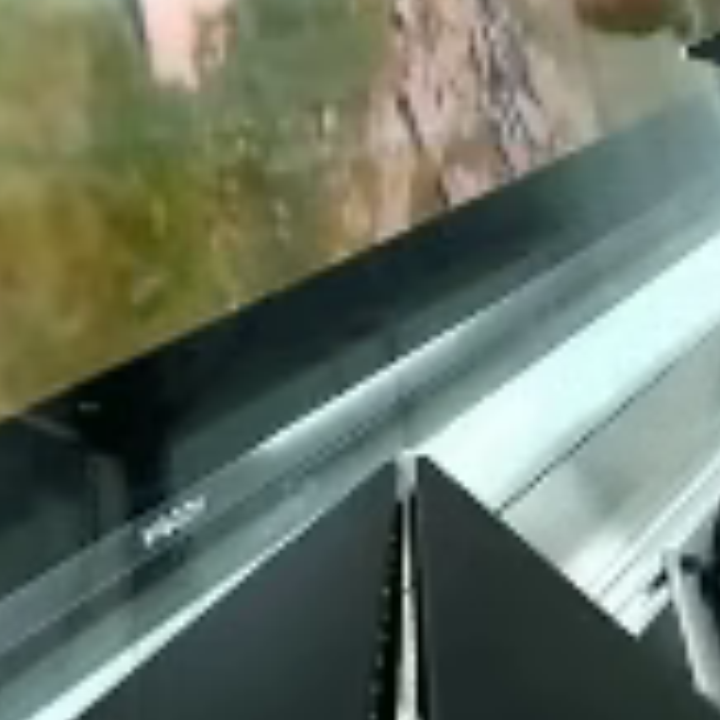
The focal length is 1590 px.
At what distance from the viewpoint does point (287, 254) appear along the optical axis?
49.0cm

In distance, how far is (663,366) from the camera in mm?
708

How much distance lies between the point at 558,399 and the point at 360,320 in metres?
0.13

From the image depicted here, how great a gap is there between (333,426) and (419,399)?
5.1 centimetres

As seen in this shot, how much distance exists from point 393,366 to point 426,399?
21 mm

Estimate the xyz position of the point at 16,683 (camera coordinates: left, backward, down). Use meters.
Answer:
(0.083, -0.391, 0.078)

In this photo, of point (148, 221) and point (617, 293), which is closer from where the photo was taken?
point (148, 221)

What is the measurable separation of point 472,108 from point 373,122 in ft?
0.22

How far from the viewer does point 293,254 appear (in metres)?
0.49

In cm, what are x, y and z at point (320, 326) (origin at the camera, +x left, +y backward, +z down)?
(1.3, -50.6, -1.1)

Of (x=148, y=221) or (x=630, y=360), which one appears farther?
(x=630, y=360)

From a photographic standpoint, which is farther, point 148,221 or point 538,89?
point 538,89

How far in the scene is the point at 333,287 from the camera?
51.4cm

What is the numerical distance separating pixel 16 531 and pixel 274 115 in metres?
0.16

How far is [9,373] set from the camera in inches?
15.57

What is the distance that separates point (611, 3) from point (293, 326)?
11.28 inches

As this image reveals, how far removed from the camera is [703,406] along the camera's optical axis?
73.8 centimetres

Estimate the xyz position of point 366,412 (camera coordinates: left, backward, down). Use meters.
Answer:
(-0.002, -0.522, 0.017)

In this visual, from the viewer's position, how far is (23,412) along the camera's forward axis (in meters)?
0.40

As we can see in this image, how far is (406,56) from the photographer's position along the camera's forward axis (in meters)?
0.55

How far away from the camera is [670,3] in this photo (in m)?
0.75
